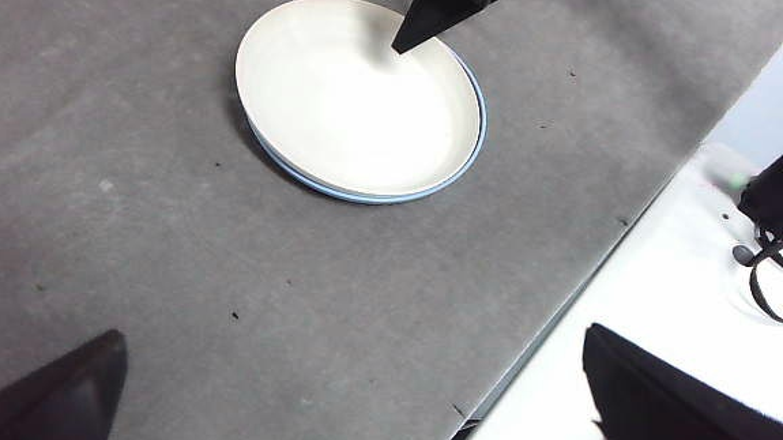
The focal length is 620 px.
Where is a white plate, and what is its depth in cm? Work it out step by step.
Pixel: (379, 126)
Opposite edges: (249, 31), (463, 172)
Size in pixels = sqrt((463 - 249)^2 + (172 - 31)^2) = 256 px
Physical size ≈ 20.6 cm
Distance from the camera = focal length * physical size / size in pixels = 620 * 20.6 / 256 = 49.9 cm
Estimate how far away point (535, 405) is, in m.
0.41
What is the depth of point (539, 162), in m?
0.53
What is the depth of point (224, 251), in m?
0.43
